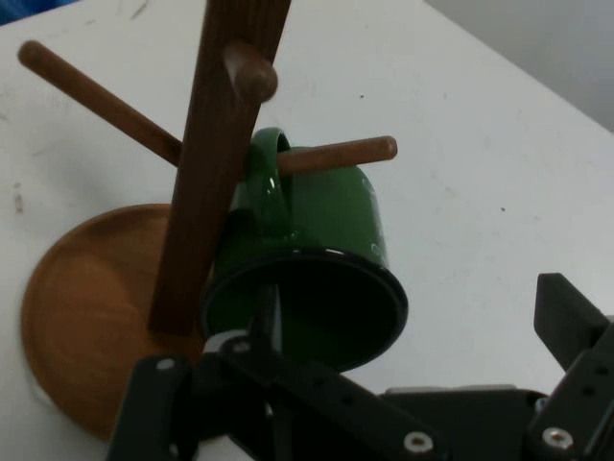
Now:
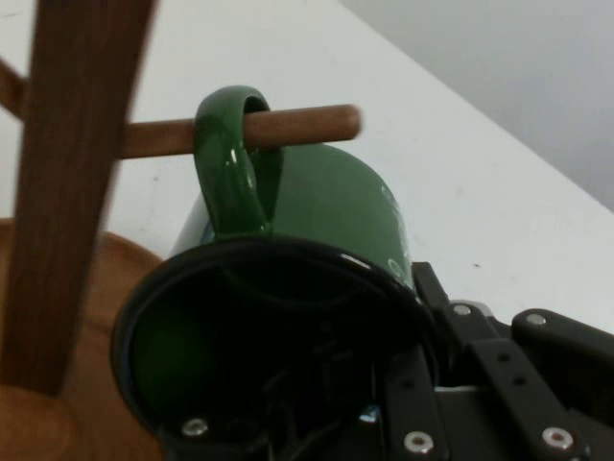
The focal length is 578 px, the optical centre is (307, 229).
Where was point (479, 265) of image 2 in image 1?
[504, 209]
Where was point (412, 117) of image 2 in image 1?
[442, 74]
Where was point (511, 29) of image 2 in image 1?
out of view
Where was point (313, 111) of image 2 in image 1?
[362, 144]
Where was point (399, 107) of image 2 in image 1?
[430, 65]
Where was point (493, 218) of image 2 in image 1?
[518, 164]
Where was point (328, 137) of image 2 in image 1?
[374, 160]
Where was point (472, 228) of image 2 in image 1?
[499, 175]
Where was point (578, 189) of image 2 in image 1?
[599, 127]
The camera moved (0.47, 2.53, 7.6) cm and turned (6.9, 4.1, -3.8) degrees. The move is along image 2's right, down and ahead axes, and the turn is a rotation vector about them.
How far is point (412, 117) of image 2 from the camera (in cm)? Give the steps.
Same point in image 1: (442, 74)
Lens distortion: small
Without the rotation = (442, 74) rotated by (-6.9, -4.1, 3.8) degrees = (404, 156)
Parallax in y = 156 - 117 = 39 px
Pixels from centre = 156 - 229 = -73 px
Depth = (focal length × move down - pixels from centre × move ahead) / parallax = (578 × 2.53 - (-73) × 7.6) / 39 = (1462.34 - (-554.8)) / 39 = 2017.14 / 39 = 51.7 cm
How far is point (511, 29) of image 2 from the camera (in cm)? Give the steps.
Same point in image 1: out of view, so can't triangulate
Estimated depth ≈ 80.8 cm
